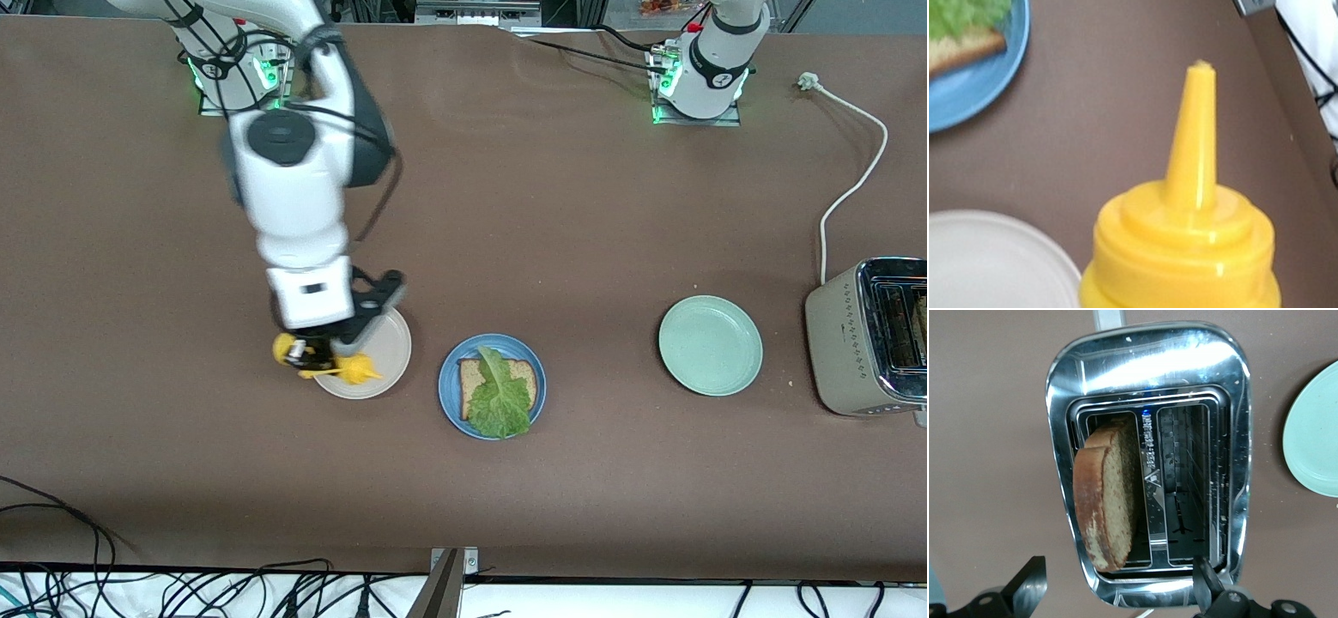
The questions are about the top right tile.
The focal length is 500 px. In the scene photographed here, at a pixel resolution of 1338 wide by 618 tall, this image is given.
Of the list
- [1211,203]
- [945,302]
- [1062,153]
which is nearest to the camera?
[1211,203]

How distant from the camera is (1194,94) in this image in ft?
0.329

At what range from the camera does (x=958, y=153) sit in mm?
424

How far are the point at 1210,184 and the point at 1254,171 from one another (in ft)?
1.281

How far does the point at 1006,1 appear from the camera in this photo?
0.418 metres

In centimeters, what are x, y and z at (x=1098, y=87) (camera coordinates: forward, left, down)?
(45.4, 2.8, -5.7)

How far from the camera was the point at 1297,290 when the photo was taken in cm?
47.3

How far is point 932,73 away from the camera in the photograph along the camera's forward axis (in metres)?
0.408

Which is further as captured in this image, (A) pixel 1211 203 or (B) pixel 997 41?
(B) pixel 997 41

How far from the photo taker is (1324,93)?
0.504 m

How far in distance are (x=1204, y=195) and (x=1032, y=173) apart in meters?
0.348

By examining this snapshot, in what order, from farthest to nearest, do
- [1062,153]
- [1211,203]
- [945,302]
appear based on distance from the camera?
[1062,153] > [945,302] > [1211,203]

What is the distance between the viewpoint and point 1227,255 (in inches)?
3.65

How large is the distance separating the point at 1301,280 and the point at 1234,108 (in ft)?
0.609

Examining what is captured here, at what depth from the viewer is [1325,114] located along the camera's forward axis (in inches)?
19.91

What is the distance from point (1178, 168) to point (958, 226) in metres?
0.335

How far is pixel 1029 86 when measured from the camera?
0.442 metres

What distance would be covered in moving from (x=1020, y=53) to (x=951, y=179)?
114 mm

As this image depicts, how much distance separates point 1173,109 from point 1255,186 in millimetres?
109

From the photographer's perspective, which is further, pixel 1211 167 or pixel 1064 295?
pixel 1064 295

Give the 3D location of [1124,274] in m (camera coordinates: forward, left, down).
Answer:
(0.095, 0.002, 0.023)

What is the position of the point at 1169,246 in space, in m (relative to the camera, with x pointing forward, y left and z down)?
(0.095, -0.007, 0.018)

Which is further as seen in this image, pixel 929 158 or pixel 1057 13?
pixel 1057 13
